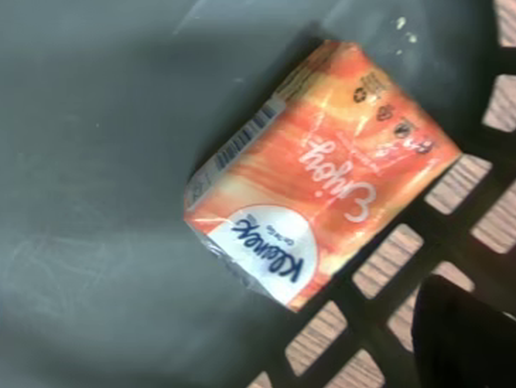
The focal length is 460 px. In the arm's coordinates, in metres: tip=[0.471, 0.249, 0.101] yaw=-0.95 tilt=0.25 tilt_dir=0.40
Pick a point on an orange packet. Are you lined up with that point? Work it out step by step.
Orange packet: pixel (256, 214)
Where the gripper would land: (182, 176)
Gap right in the image ≈ 0.025 m
Gap up in the image ≈ -0.005 m
Image right, in the arm's axes = (cos(yaw), sin(yaw)) = (cos(-0.95), sin(-0.95)) = (0.582, -0.813)
Image up, in the arm's axes = (-sin(yaw), cos(yaw)) = (0.813, 0.582)
Move = gap right × image right + gap up × image up = 0.025 × (0.582, -0.813) + (-0.005) × (0.813, 0.582) = (0.010, -0.023) m
Target = tip + move = (0.471, 0.249) + (0.010, -0.023) = (0.481, 0.226) m
Length of the move = √(0.010² + (-0.023)²) = 0.025 m
Lined up (within 0.02 m)? 0.025 ≥ 0.02, so no
